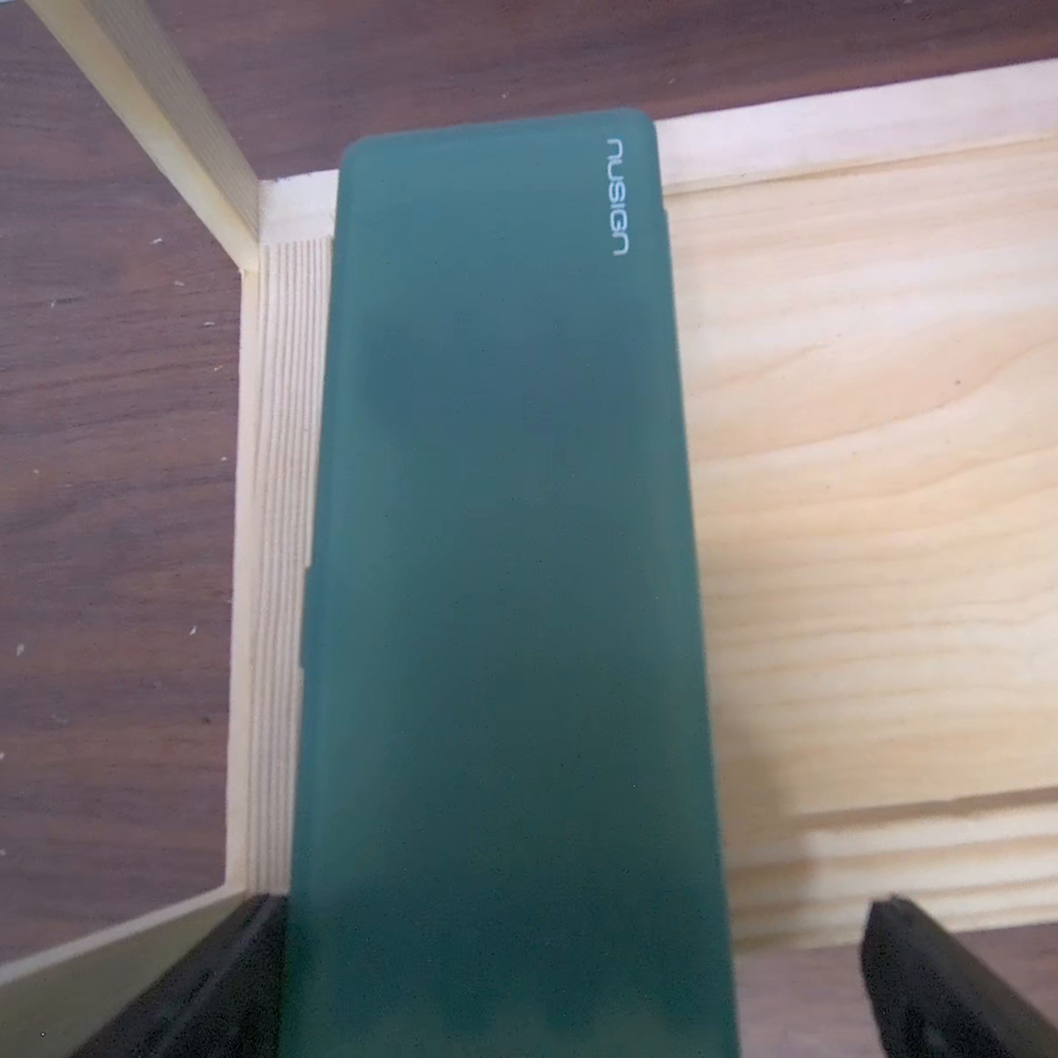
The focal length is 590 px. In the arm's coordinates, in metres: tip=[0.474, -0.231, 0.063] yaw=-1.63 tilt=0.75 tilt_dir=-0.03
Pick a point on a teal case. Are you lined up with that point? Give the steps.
Teal case: at (507, 912)
Going straight down, the gripper lands at: (581, 898)
Error right in the picture ≈ -0.011 m
Error up in the picture ≈ -0.001 m
Picture right, in the arm's axes = (cos(yaw), sin(yaw)) = (cos(-1.63), sin(-1.63)) = (-0.059, -0.998)
Picture up, in the arm's axes = (-sin(yaw), cos(yaw)) = (0.998, -0.059)
Move = error right * picture right + error up * picture up = -0.011 * (-0.059, -0.998) + (-0.001) * (0.998, -0.059) = (0.000, 0.011) m
Target = tip + move = (0.474, -0.231) + (0.000, 0.011) = (0.474, -0.220) m
Distance to move = sqrt(0.000^2 + 0.011^2) = 0.011 m
Lined up (within 0.02 m)? 0.011 < 0.02, so yes
